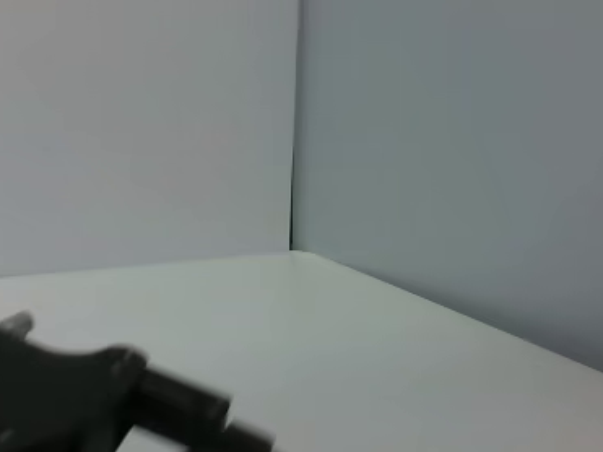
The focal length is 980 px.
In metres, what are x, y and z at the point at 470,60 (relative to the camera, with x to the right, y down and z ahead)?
(0.128, -0.126, 0.751)

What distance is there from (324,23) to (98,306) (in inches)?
13.13

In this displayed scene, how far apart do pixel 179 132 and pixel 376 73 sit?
184mm

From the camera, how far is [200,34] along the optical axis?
2.853 feet

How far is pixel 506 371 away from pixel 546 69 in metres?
0.213

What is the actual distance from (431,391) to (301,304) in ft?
0.647

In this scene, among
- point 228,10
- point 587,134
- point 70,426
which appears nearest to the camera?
point 70,426

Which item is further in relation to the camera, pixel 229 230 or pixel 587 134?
pixel 229 230

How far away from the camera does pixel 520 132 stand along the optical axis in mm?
718

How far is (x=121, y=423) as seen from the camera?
368mm

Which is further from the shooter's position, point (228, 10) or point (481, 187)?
point (228, 10)

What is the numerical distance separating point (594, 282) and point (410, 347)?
132 millimetres

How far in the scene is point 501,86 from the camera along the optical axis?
0.730 meters

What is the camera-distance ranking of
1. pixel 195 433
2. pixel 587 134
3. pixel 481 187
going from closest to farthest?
pixel 195 433
pixel 587 134
pixel 481 187

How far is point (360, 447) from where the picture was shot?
20.50 inches

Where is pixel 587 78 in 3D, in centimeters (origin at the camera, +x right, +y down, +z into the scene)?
(19.1, -9.9, 66.6)

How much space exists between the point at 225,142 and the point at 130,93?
0.337ft

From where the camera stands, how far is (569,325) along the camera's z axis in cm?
70.3

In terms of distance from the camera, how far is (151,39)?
84.8 cm

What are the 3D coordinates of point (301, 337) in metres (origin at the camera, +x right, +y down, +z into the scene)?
(0.000, 0.079, 0.699)

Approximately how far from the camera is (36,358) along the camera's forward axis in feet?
1.182

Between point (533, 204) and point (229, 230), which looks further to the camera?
point (229, 230)

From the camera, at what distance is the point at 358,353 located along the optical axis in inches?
26.45
